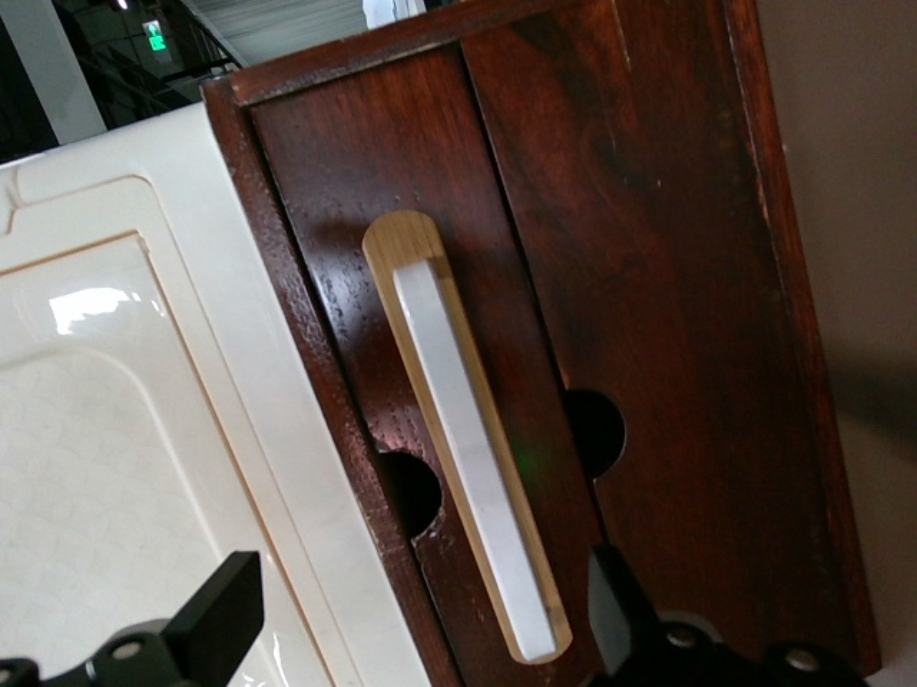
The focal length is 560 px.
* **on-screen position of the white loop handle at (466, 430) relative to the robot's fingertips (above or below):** above
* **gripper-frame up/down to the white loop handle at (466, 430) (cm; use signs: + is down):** -1.9
